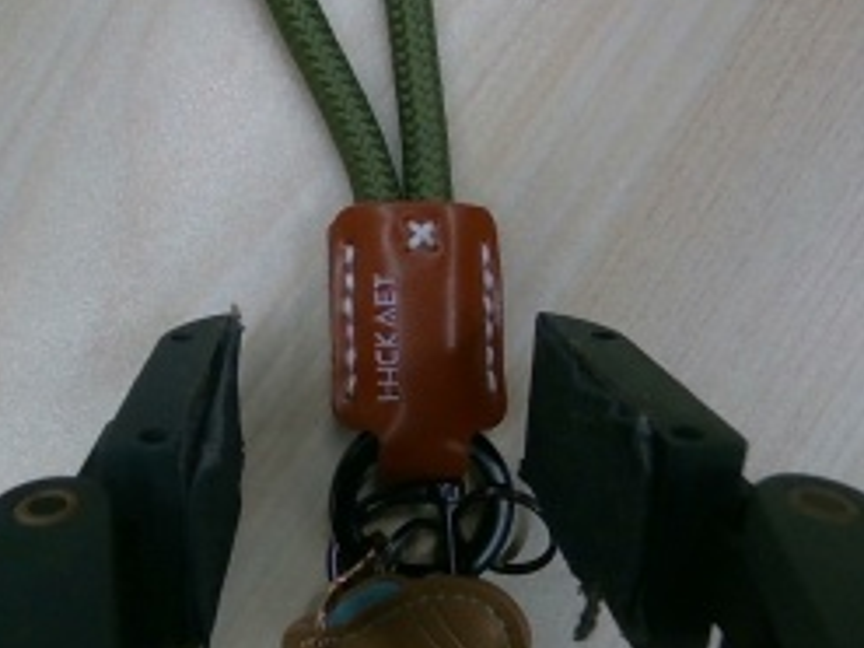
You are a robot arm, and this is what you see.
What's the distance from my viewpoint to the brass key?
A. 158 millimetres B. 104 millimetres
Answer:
B.
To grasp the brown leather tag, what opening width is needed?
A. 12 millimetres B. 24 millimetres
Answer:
B.
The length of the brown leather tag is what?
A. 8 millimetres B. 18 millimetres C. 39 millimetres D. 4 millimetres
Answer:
C.
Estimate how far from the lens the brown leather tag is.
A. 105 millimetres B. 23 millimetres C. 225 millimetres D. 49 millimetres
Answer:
A.
